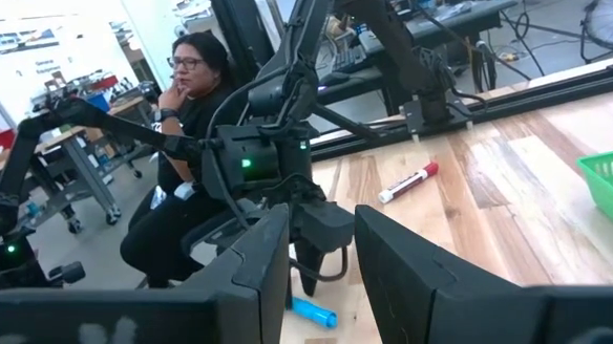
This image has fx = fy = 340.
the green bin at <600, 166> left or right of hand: right
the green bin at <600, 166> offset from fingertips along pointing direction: 26.5 cm
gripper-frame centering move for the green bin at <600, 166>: 34.8 cm to the right, 9.0 cm down
